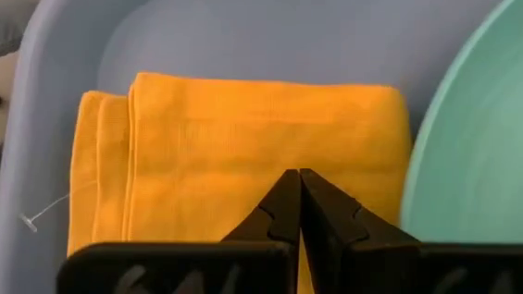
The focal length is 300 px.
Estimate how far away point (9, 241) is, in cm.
10.5
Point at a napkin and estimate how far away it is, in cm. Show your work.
Location: (248, 147)
Opposite edges: (70, 167), (409, 137)
Apparent span = √((409 − 70)² + (167 − 137)²) = 340 px
Actual span ≈ 12.4 cm
Distance from the camera = focal length × actual span ÷ apparent span = 300 × 12.4 ÷ 340 = 10.9 cm
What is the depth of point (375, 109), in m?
0.107
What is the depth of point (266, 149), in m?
0.107
